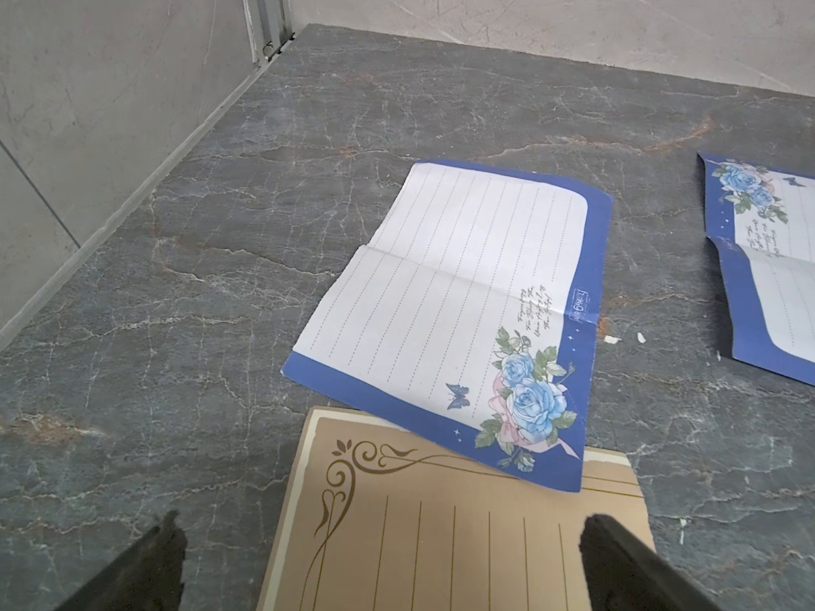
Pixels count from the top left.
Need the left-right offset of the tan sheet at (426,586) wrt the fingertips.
1.4 cm right
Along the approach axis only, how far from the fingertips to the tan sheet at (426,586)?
1.8 cm
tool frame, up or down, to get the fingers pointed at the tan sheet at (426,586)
down
